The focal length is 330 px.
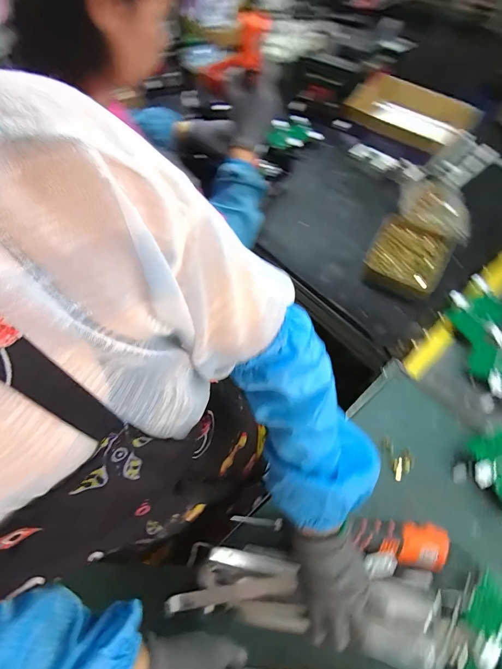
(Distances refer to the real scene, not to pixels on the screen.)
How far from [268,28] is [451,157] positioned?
80.1cm

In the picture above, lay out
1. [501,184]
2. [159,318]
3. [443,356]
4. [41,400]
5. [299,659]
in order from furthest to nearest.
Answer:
1. [501,184]
2. [443,356]
3. [299,659]
4. [159,318]
5. [41,400]

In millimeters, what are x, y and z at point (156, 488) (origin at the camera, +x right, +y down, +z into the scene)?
(-79, 129, 276)

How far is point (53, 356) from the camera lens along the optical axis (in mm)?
168

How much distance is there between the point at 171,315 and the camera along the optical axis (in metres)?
0.222

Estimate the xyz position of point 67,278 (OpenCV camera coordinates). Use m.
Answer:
(-0.095, -0.029, 0.171)

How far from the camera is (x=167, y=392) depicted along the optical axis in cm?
25.7

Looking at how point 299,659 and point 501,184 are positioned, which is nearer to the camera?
point 299,659

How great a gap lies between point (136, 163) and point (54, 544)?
0.263 metres

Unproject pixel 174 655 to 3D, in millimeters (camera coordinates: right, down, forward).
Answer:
(-82, 347, 357)

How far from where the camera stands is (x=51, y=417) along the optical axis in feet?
0.574

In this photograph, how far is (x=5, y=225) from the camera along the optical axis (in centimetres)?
15.2

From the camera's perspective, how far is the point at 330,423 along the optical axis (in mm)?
336

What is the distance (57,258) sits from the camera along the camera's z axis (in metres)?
0.166

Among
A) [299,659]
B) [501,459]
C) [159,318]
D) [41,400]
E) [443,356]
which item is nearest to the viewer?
[41,400]

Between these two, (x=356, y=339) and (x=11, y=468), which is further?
(x=356, y=339)

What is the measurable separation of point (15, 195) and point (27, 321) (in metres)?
0.057

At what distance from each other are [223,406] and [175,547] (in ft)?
1.079

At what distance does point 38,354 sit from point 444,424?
0.617 m

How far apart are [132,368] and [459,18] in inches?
67.58

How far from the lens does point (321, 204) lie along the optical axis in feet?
2.735

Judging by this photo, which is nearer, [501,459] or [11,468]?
[11,468]

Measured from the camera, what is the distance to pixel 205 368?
0.293 metres
